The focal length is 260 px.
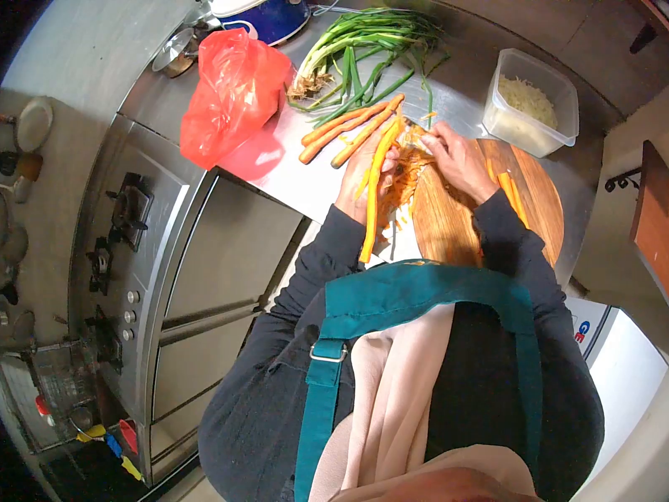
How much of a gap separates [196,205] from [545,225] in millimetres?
783

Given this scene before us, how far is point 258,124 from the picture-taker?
0.481 metres

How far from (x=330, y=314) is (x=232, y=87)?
46.0 cm

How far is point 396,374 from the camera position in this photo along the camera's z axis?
163mm

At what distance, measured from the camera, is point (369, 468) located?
110 mm

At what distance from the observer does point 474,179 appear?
29.3 cm

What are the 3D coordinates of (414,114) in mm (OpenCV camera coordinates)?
(157, -279, 456)

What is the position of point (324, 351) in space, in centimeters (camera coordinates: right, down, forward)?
(-0.9, 8.4, 20.4)

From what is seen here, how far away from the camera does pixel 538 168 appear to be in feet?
1.221

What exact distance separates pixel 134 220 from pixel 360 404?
818 mm

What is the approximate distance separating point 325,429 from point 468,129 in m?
0.538

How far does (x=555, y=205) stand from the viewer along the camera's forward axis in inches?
14.12

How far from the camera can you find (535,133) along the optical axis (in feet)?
1.078

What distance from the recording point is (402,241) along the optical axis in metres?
0.445

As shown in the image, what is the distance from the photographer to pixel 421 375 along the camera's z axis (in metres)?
0.154

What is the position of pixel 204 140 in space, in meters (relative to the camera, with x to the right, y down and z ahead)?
(-0.230, -0.189, 0.377)

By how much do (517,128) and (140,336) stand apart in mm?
1087
